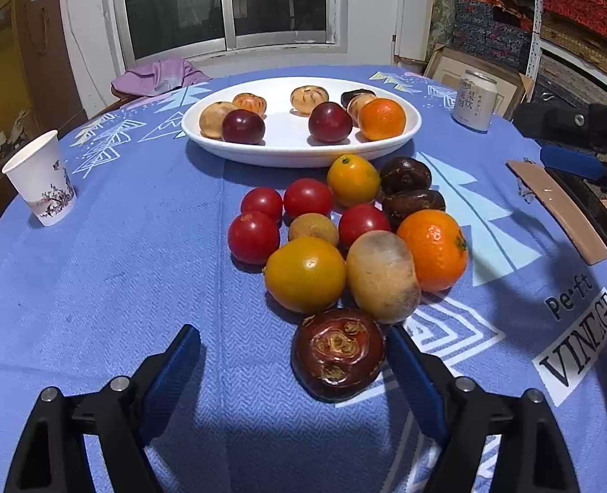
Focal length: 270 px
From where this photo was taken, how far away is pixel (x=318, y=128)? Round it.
about 23 cm
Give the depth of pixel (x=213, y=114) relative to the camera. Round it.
about 23 cm
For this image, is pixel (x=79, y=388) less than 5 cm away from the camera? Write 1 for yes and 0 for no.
0
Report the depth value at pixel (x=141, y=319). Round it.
about 13 cm
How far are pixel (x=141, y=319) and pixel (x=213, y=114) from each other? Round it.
about 20 cm
